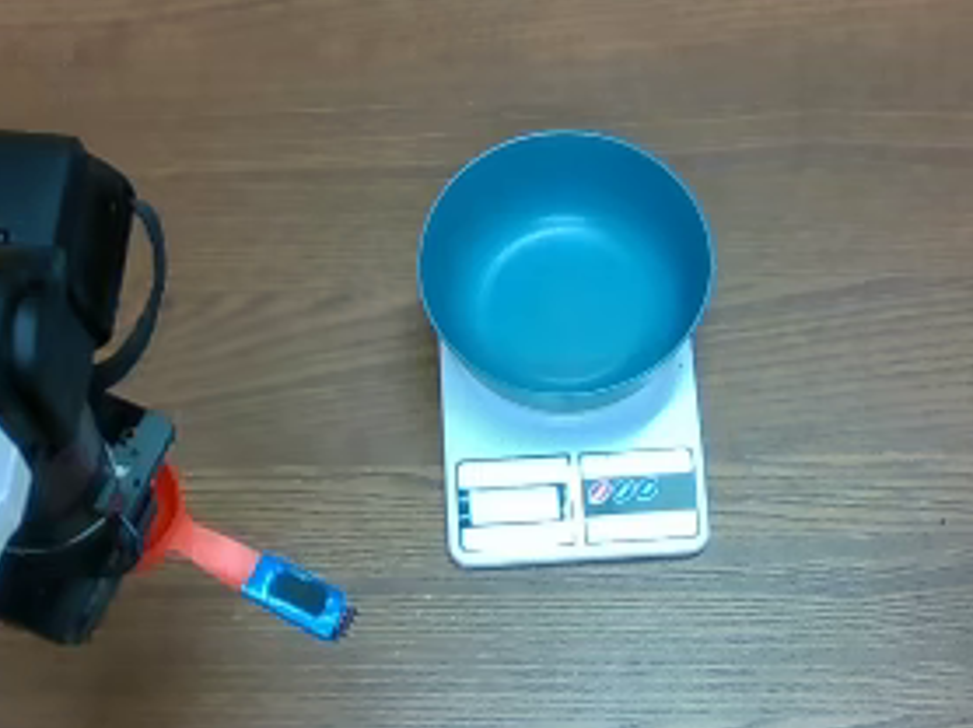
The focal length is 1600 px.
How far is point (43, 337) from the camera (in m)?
0.490
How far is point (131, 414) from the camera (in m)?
0.662
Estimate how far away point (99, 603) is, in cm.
64.8
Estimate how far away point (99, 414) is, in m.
0.661
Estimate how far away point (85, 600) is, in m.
0.634
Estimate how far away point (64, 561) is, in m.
0.635
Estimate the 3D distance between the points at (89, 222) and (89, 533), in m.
0.123
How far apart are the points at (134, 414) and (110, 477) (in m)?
0.049
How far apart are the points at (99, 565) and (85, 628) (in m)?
0.026
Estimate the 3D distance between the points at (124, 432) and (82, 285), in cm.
10.2
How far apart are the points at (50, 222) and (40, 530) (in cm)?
11.8
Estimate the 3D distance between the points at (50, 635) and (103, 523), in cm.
4.8
